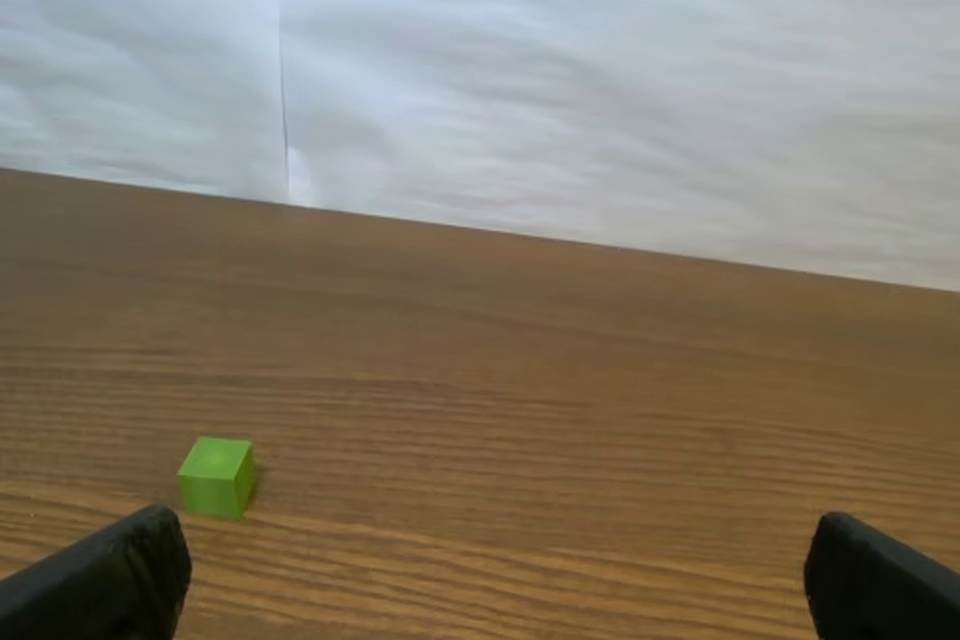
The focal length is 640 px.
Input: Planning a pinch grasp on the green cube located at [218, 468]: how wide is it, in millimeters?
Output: 33
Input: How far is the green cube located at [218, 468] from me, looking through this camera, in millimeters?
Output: 302
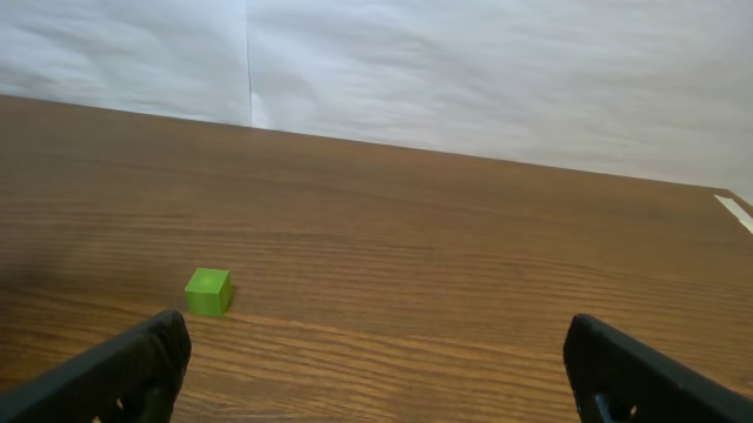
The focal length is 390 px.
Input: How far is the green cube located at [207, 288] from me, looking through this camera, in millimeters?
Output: 302
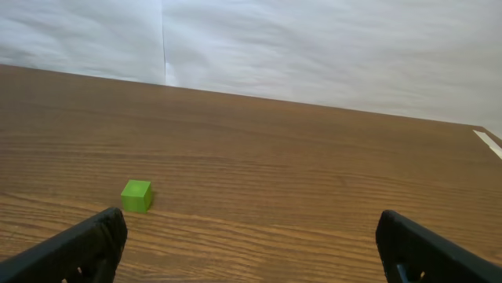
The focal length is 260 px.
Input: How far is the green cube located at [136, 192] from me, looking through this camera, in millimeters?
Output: 302
